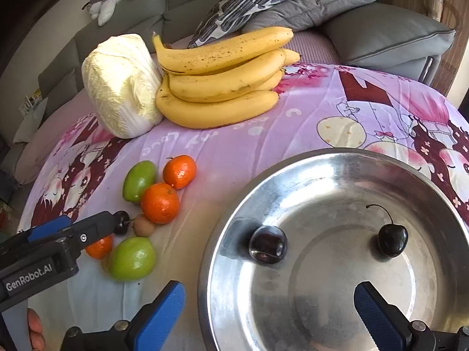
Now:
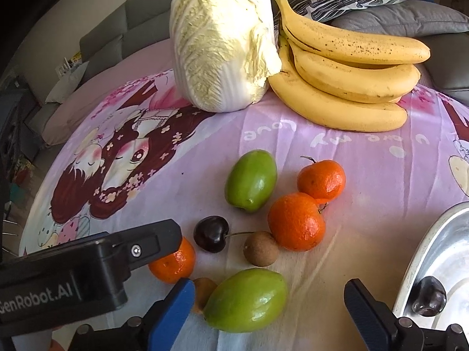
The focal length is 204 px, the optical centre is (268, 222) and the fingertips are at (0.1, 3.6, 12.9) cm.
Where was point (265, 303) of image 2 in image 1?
[141, 258]
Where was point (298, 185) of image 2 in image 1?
[164, 178]
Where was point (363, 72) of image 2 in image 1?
[219, 76]
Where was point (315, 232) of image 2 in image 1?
[166, 207]
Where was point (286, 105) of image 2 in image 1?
[171, 121]
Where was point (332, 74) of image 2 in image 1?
[192, 88]
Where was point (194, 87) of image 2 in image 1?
[109, 125]
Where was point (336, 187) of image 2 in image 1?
[184, 173]
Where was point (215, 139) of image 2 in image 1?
[127, 158]
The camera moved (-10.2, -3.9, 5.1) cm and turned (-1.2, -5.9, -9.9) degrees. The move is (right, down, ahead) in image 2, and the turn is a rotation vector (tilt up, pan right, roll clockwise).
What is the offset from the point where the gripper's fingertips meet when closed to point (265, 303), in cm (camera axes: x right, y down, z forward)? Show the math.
Same point in image 1: (141, 258)
Lens distortion: too large to triangulate
Estimated depth ≈ 10.7 cm
Right of the camera ≈ -0.2 cm
Down from the camera ≈ 4.5 cm
Offset = (right, down, depth) − fingertips = (-0.2, 4.5, 10.7) − (0.1, 3.6, 12.9) = (-0.3, 0.9, -2.2) cm
Between the fingers? yes
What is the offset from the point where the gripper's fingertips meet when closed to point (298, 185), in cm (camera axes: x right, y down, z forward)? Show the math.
Same point in image 1: (164, 178)
Lens distortion: too large to triangulate
Estimated depth ≈ 14.8 cm
Right of the camera = (x − centre x) × depth ÷ focal length = (298 − 268) × 14.8 ÷ 204 = 2.2 cm
Down from the camera = (y − centre y) × depth ÷ focal length = (185 − 222) × 14.8 ÷ 204 = -2.7 cm
Offset = (right, down, depth) − fingertips = (2.2, -2.7, 14.8) − (0.1, 3.6, 12.9) = (2.1, -6.3, 1.9) cm
Between the fingers? no
